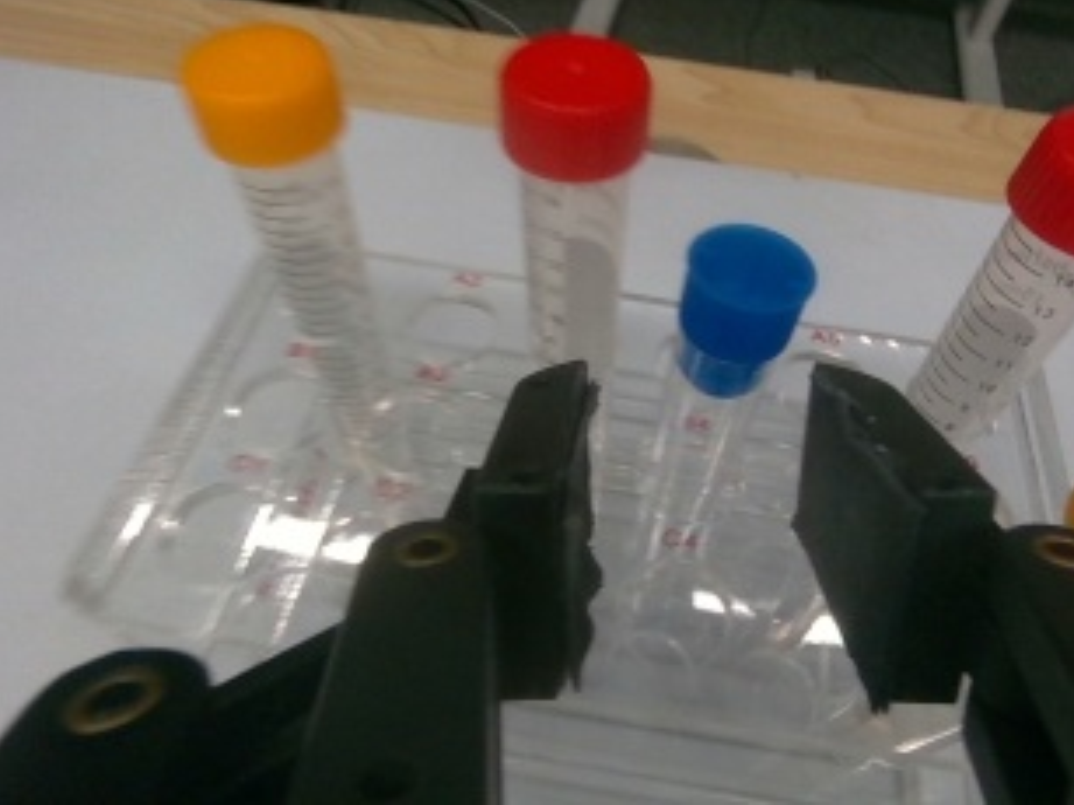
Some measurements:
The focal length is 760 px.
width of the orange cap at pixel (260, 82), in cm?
That'd be about 1.9cm.
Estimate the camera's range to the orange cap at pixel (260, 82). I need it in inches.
4.1in or so.
